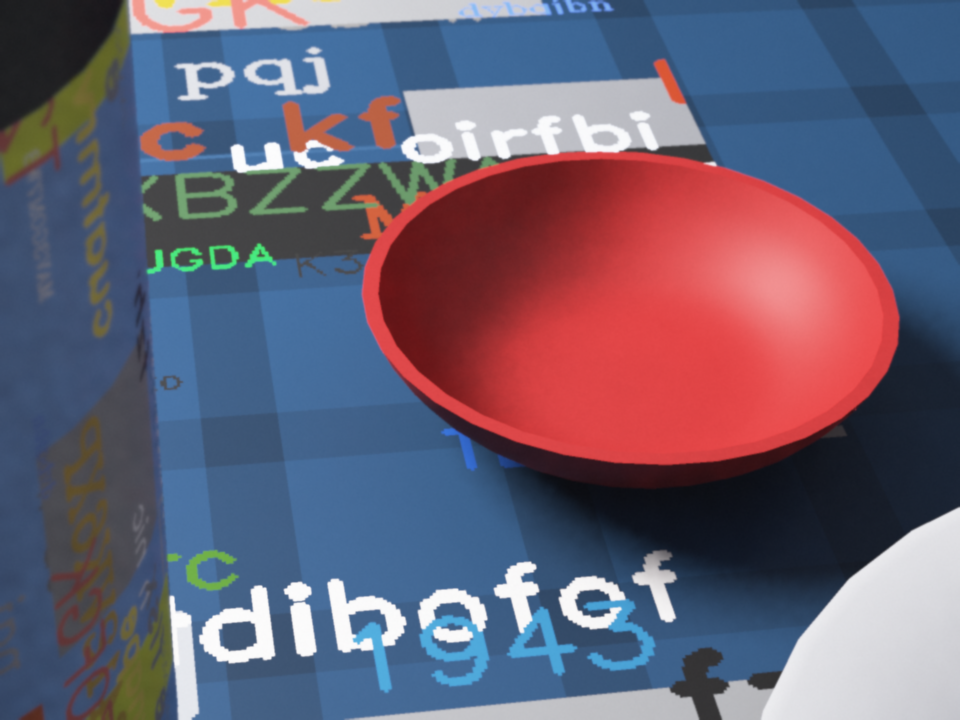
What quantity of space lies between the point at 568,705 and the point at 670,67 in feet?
0.71

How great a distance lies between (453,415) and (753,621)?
0.06 meters

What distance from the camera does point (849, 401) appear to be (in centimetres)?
37.5

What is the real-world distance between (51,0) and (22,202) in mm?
19

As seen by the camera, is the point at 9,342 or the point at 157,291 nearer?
the point at 9,342

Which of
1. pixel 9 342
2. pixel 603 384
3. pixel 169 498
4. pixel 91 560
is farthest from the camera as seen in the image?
pixel 603 384

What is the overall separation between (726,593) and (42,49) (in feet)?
0.69

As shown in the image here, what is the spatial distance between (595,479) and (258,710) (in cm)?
7.2

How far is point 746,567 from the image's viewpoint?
37.5cm

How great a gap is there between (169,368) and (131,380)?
18.9 centimetres

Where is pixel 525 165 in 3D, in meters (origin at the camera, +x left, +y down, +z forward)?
(-0.009, -0.040, 0.434)

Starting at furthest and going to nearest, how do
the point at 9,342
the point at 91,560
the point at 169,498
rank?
the point at 169,498 > the point at 91,560 > the point at 9,342

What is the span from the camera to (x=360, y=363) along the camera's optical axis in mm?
418

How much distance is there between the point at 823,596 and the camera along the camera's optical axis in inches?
14.54

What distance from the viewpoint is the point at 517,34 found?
529mm

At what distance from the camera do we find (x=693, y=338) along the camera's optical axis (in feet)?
1.39

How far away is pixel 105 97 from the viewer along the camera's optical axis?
204mm

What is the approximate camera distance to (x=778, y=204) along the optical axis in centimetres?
42.8

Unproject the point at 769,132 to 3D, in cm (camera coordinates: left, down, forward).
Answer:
(-6.8, -5.4, 49.5)

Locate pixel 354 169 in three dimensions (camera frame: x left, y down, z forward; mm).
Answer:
(28, -43, 475)

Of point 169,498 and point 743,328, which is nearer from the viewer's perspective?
point 169,498

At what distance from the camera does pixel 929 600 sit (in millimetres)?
348
